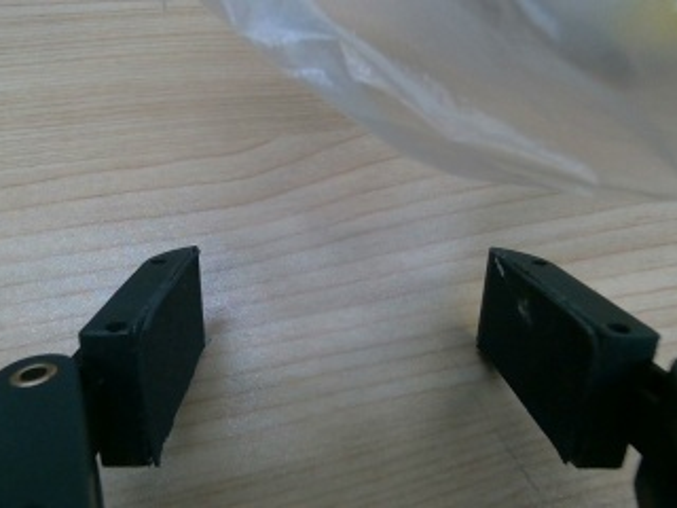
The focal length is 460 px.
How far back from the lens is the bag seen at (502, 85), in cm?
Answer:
14.6 cm
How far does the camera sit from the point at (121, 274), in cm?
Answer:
11.1 cm
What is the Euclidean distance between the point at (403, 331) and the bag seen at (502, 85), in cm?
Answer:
8.7 cm
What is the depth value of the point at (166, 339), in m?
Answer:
0.071 m
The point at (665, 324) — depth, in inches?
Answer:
4.6 in
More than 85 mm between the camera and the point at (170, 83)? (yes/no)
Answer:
Yes
